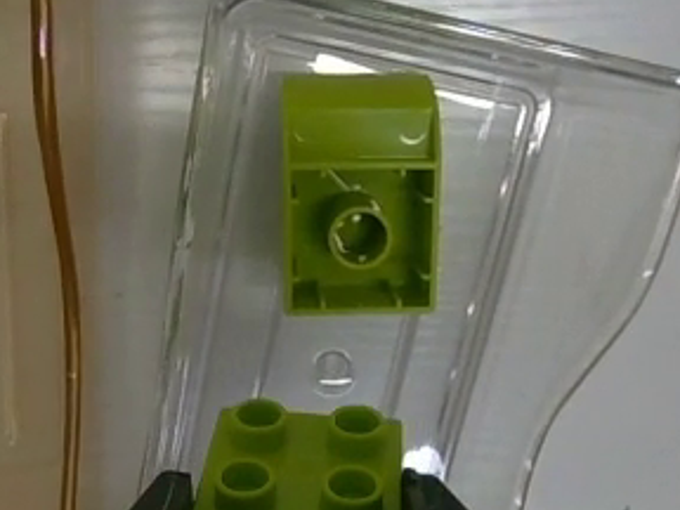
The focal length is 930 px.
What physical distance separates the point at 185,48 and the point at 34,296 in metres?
0.066

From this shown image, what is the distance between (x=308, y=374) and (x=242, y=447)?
0.072 meters

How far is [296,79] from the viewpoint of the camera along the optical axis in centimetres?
19.9

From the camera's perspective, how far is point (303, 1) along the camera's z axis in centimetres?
20.4

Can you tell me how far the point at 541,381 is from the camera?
0.751 feet

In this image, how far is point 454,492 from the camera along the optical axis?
0.234 metres

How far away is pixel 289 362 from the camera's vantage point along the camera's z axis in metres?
0.222

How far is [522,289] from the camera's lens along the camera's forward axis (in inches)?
8.78

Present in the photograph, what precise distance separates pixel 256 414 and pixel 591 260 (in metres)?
0.101

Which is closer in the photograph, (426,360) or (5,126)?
(5,126)

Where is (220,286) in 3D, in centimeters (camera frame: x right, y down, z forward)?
(-2.8, 0.8, 21.6)

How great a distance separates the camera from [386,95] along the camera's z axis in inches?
7.56

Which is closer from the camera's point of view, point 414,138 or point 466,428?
point 414,138

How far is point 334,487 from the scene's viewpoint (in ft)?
0.466

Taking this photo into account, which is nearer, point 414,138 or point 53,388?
point 414,138

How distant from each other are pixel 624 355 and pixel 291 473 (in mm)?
115

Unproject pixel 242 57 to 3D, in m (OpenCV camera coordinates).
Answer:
(-0.021, -0.042, 0.205)

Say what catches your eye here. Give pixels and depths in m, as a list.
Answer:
- green brick [298,504]: 0.139 m
